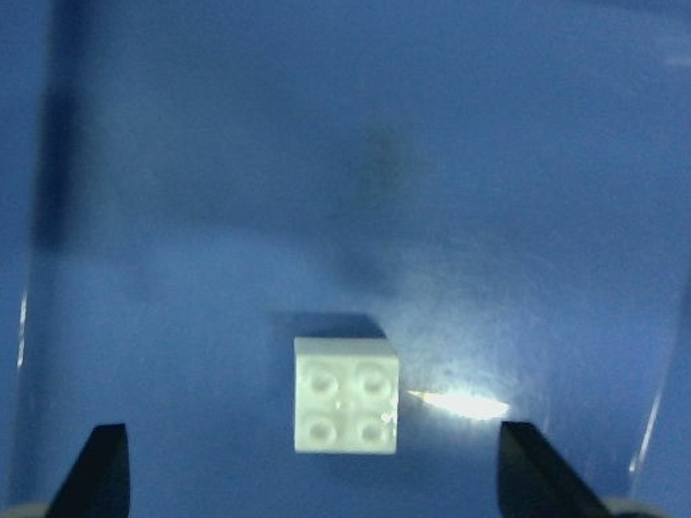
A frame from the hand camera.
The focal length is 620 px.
Looking down the gripper's axis, the fingertips are behind the block located at 346,377 by 54 millimetres.
You point straight at the blue tray located at 232,122 after moving 26 millimetres left and 81 millimetres up.
The left-right offset of the block located at 346,377 with respect to the end effector is 14 millimetres right.
Counting only the direction the gripper points, the blue tray located at 232,122 is ahead of the jaw tips by 84 millimetres.
